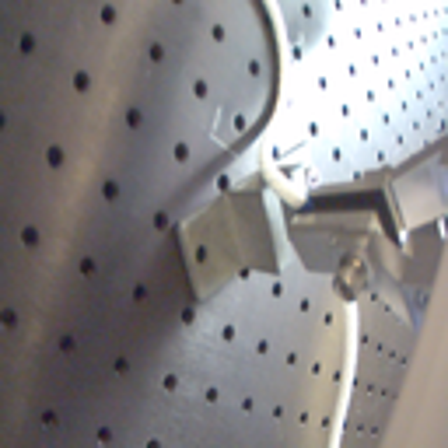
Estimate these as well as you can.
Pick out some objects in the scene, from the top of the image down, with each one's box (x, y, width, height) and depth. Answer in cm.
1. perforated metal panel: [0, 0, 448, 448], 14.2 cm
2. metal angle bracket: [178, 175, 116, 126], 16.9 cm

